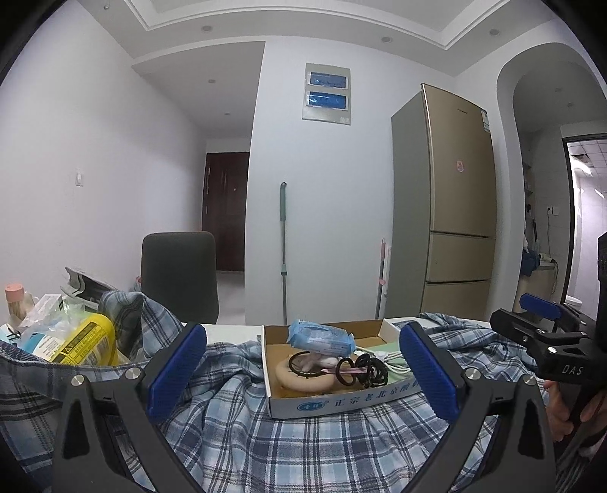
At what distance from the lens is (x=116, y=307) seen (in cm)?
22.1

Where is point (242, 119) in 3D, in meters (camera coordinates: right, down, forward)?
(-0.904, -2.051, 2.987)

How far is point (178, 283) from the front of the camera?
0.952 m

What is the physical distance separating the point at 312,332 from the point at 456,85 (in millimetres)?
2460

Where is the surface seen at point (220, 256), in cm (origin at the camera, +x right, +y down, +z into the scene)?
(-149.3, 1.9, 404.0)

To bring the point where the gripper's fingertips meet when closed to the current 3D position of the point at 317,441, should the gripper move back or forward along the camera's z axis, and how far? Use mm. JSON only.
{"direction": "forward", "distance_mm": 64}

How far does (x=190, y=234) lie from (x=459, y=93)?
2.417 m

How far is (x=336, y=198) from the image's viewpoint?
1445 mm

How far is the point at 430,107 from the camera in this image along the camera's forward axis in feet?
2.964

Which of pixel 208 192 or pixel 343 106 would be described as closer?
pixel 343 106

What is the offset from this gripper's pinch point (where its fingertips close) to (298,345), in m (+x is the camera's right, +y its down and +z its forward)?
(-0.006, 0.073, 0.135)

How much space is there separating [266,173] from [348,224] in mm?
613

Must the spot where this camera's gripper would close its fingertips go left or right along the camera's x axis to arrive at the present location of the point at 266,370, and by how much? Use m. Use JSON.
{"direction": "left", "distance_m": 0.047}

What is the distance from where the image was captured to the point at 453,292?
1.054 metres

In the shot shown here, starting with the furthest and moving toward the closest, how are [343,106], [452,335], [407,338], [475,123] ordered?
[343,106]
[475,123]
[452,335]
[407,338]

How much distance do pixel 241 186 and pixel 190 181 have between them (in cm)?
94.1

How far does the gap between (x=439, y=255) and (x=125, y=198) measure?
98.47 inches

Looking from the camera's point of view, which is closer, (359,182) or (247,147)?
(359,182)

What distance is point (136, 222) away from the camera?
192.1 centimetres

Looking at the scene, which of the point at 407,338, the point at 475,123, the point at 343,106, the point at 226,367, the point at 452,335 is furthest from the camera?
the point at 343,106

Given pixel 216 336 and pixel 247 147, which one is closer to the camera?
pixel 216 336

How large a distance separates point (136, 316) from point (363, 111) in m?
1.697

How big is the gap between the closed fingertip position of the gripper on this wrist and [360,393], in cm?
18.2

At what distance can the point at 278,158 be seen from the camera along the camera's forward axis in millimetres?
1382

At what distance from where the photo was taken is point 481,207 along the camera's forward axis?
39.11 inches

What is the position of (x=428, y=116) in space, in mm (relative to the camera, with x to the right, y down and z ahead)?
(646, -718, 921)

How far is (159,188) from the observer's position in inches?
91.31
